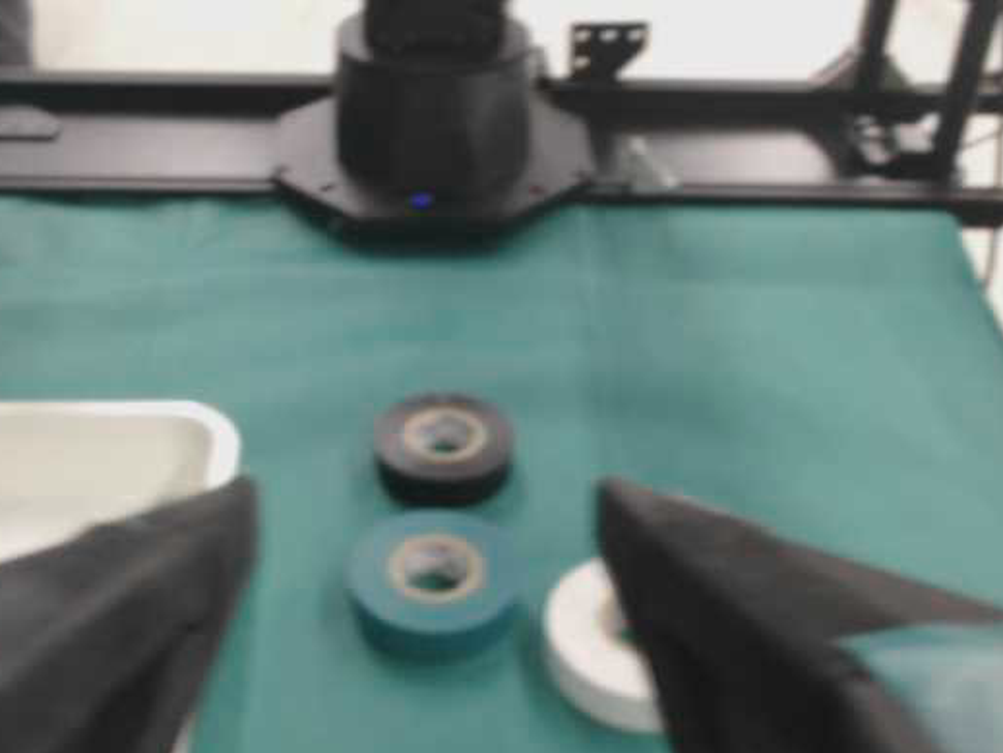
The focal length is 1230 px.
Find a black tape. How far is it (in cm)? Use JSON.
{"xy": [397, 451], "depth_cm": 57.1}
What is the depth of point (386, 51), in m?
0.727
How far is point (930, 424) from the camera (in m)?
0.620
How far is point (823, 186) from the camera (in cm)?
79.9
